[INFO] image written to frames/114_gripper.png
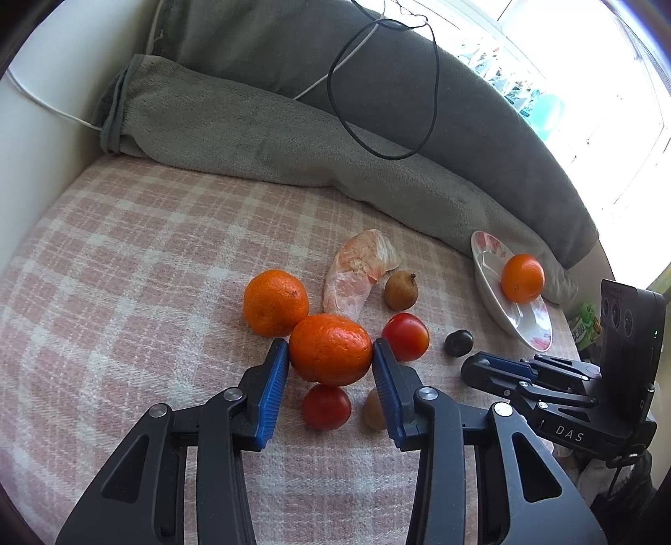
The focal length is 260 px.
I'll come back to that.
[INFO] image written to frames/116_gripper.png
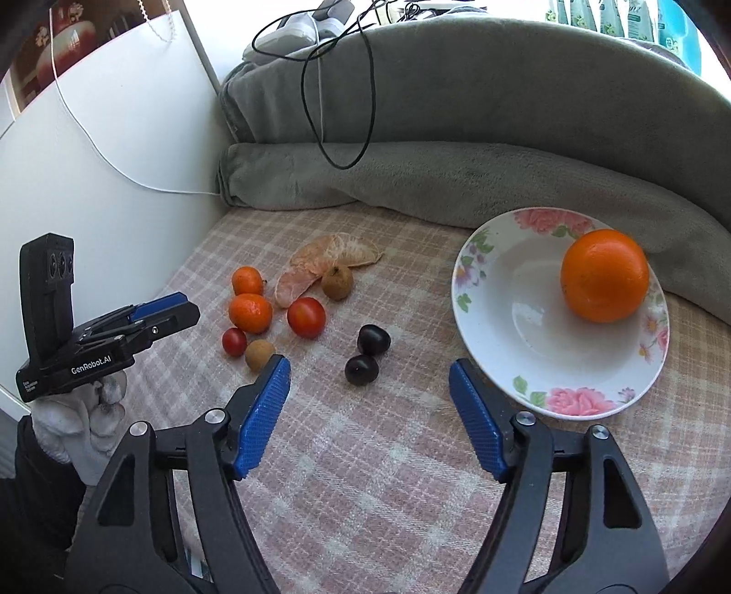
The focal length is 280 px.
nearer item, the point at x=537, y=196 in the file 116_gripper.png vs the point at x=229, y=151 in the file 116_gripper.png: the point at x=537, y=196 in the file 116_gripper.png
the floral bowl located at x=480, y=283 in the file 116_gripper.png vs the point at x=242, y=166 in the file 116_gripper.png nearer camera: the floral bowl located at x=480, y=283 in the file 116_gripper.png
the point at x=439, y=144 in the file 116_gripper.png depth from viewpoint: 240 millimeters
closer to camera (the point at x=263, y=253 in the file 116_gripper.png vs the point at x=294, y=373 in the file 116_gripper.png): the point at x=294, y=373 in the file 116_gripper.png
